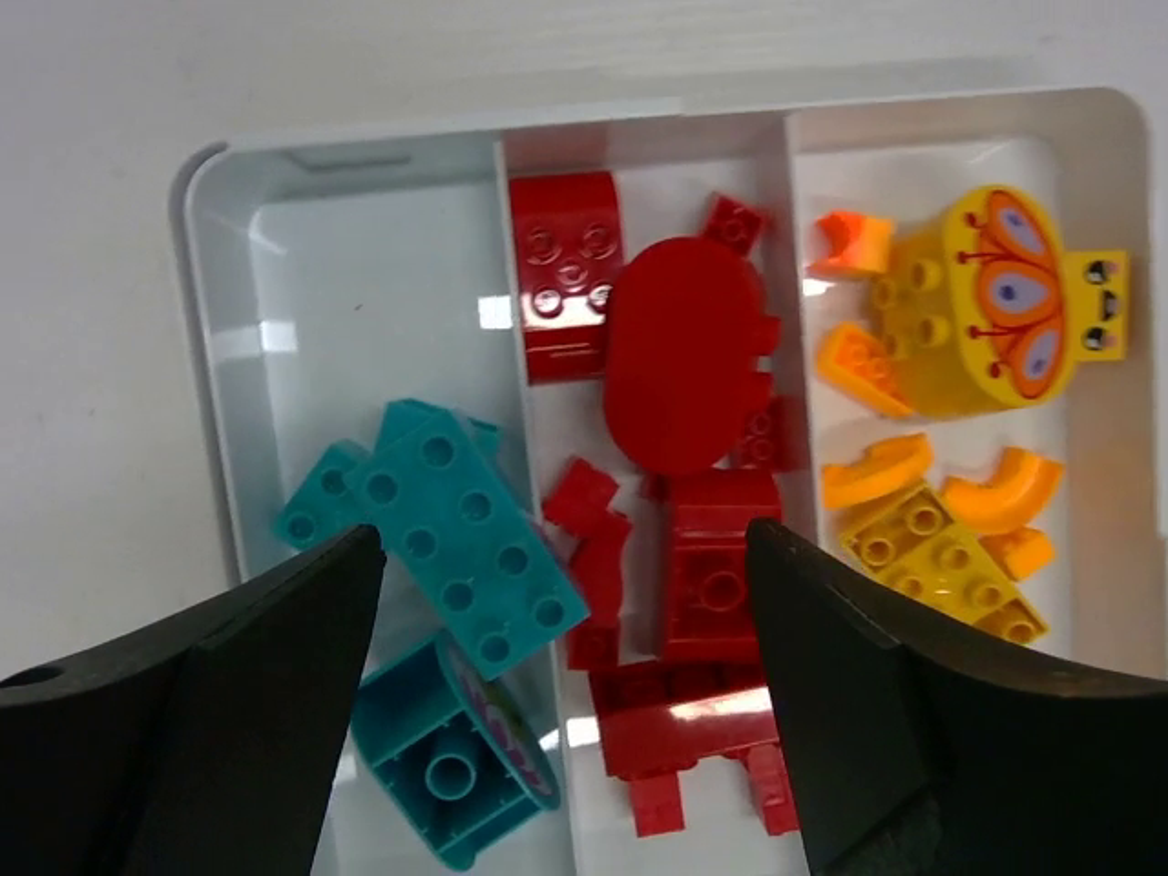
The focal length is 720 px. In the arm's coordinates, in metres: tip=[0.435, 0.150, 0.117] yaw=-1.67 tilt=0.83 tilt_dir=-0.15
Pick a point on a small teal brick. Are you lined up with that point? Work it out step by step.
Small teal brick: at (444, 511)
Where the gripper would land if lowered vertically: (557, 497)
Gap right in the image ≈ -0.029 m
Gap up in the image ≈ 0.001 m
Image right, in the arm's axes = (cos(yaw), sin(yaw)) = (cos(-1.67), sin(-1.67)) = (-0.099, -0.995)
Image up, in the arm's axes = (-sin(yaw), cos(yaw)) = (0.995, -0.099)
Move = gap right * image right + gap up * image up = -0.029 * (-0.099, -0.995) + 0.001 * (0.995, -0.099) = (0.004, 0.029) m
Target = tip + move = (0.435, 0.150) + (0.004, 0.029) = (0.439, 0.179) m
Length of the move = sqrt(0.004^2 + 0.029^2) = 0.029 m
Lined up (within 0.02 m)? 0.029 >= 0.02, so no
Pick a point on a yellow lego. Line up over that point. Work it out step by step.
Yellow lego: at (991, 314)
Where the gripper would land if lowered vertically: (557, 497)
Gap right in the image ≈ 0.120 m
Gap up in the image ≈ 0.051 m
Image right, in the arm's axes = (cos(yaw), sin(yaw)) = (cos(-1.67), sin(-1.67)) = (-0.099, -0.995)
Image up, in the arm's axes = (-sin(yaw), cos(yaw)) = (0.995, -0.099)
Move = gap right * image right + gap up * image up = 0.120 * (-0.099, -0.995) + 0.051 * (0.995, -0.099) = (0.039, -0.124) m
Target = tip + move = (0.435, 0.150) + (0.039, -0.124) = (0.474, 0.026) m
Length of the move = sqrt(0.039^2 + (-0.124)^2) = 0.130 m
Lined up before moving (within 0.02 m)? 0.130 >= 0.02, so no
